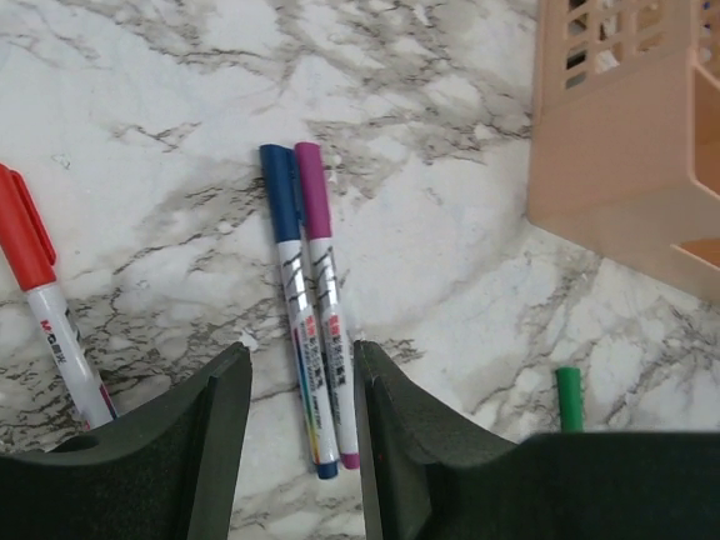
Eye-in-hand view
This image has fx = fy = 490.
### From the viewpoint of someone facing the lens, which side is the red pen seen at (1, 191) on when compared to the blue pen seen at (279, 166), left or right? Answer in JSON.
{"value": "right"}

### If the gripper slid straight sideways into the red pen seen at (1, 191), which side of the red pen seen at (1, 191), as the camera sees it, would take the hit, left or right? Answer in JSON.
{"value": "right"}

